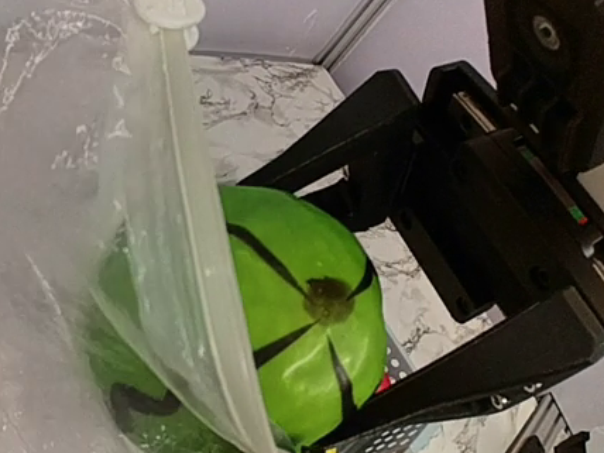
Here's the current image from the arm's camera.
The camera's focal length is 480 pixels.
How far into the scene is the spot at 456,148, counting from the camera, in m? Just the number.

0.150

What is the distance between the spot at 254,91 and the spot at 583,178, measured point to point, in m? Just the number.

0.610

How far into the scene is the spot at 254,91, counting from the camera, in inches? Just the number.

27.1

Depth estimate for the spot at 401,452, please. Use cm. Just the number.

37.4

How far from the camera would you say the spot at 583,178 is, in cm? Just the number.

13.0

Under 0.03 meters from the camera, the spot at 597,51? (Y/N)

N

